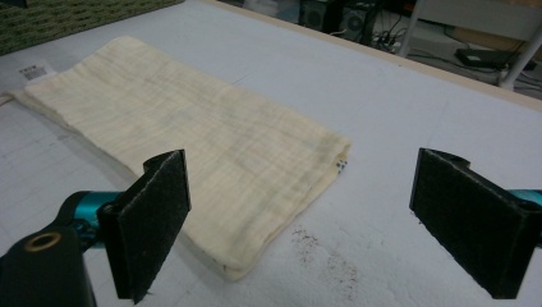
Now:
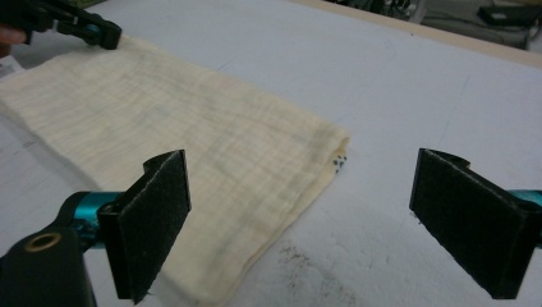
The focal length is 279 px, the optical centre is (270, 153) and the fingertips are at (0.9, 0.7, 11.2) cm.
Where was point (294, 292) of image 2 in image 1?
[306, 265]
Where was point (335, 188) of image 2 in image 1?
[338, 185]
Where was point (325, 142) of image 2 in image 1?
[331, 147]
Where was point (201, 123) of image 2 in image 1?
[222, 127]
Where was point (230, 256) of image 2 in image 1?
[254, 232]
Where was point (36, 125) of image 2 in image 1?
[73, 121]
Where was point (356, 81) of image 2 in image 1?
[353, 100]
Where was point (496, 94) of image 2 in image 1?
[471, 117]
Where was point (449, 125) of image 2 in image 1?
[431, 140]
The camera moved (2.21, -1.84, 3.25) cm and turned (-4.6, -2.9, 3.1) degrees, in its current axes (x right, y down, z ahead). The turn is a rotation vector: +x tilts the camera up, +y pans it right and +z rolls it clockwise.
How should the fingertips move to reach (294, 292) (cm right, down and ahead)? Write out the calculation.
In image 1: (306, 265)
Lens distortion: small
With the camera's turn undone = (306, 265) rotated by (4.6, 2.9, -3.1) degrees = (325, 238)
Disparity in y = 238 − 292 = -54 px
Pixels from centre = 238 − 153 = 85 px
Depth = (focal length × move down − pixels from centre × move ahead) / disparity = (279 × (-1.84) − 85 × 3.25) / (-54) = (-513.36 − 276.25) / (-54) = -789.61 / (-54) = 14.6 cm
Right of the camera = (x − centre x) × depth / focal length = (294 − 270) × 14.6 / 279 = 1.3 cm
Down from the camera = (y − centre y) × depth / focal length = (292 − 153) × 14.6 / 279 = 7.3 cm
Offset = (right, down, depth) − fingertips = (1.3, 7.3, 14.6) − (0.9, 0.7, 11.2) = (0.4, 6.6, 3.4) cm
Between the fingers? no
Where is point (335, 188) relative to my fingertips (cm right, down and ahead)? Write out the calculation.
In image 1: (338, 185)
Lens distortion: small
With the camera's turn undone = (338, 185) rotated by (4.6, 2.9, -3.1) degrees = (354, 159)
Disparity in y = 159 − 188 = -29 px
Pixels from centre = 159 − 153 = 6 px
Depth = (focal length × move down − pixels from centre × move ahead) / disparity = (279 × (-1.84) − 6 × 3.25) / (-29) = (-513.36 − 19.5) / (-29) = -532.86 / (-29) = 18.4 cm
Right of the camera = (x − centre x) × depth / focal length = (335 − 270) × 18.4 / 279 = 4.3 cm
Down from the camera = (y − centre y) × depth / focal length = (188 − 153) × 18.4 / 279 = 2.3 cm
Offset = (right, down, depth) − fingertips = (4.3, 2.3, 18.4) − (0.9, 0.7, 11.2) = (3.4, 1.6, 7.2) cm
Between the fingers? no
